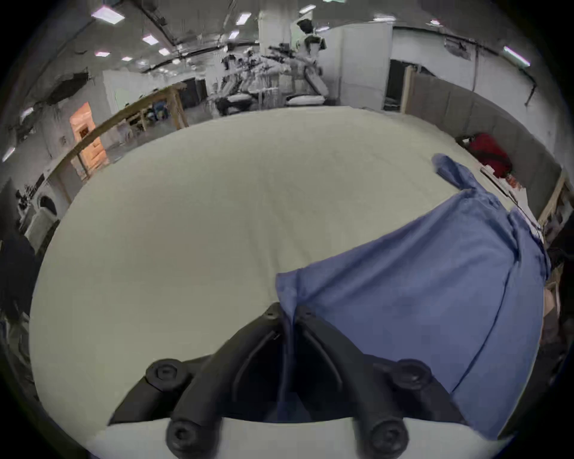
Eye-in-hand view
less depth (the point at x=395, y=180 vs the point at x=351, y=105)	point at x=395, y=180
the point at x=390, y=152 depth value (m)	0.316
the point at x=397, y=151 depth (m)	0.330
